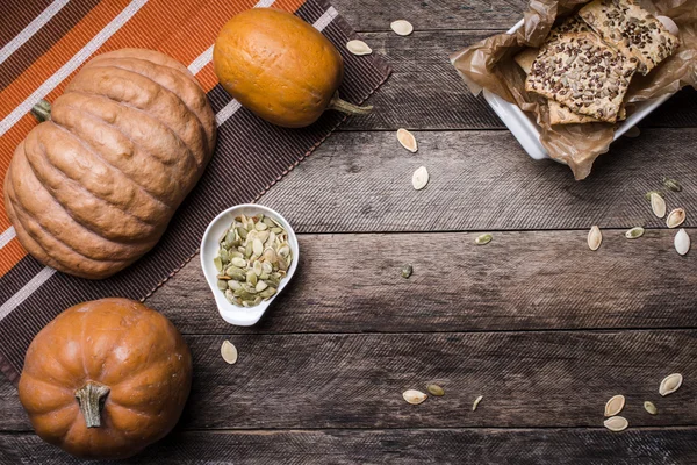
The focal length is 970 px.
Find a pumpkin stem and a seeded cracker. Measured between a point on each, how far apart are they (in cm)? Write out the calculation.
Pumpkin stem: pixel (92, 402), depth ≈ 76.7 cm
Seeded cracker: pixel (582, 74), depth ≈ 80.2 cm
Offset in the image plane ≈ 47.5 cm
Depth offset = 80.2 − 76.7 = 3.5 cm
Straight-line distance = √(offset in the image plane² + depth offset²) = √(47.5² + 3.5²) = 47.6 cm
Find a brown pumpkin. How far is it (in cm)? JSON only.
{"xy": [106, 379], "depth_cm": 78.4}
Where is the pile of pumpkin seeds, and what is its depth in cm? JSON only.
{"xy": [252, 259], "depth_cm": 83.5}
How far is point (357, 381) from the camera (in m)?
0.879
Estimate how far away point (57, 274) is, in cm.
86.0
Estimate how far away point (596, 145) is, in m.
0.818
